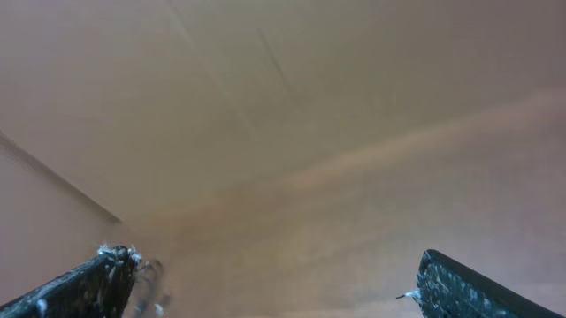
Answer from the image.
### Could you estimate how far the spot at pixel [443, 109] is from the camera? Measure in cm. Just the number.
63.2

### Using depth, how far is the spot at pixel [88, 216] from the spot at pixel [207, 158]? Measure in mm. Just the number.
587

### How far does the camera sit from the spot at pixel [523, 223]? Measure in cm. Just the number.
43.0

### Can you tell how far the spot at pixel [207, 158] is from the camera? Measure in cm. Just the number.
79.2

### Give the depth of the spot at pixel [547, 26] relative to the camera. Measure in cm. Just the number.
51.0

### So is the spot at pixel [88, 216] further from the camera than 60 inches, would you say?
no

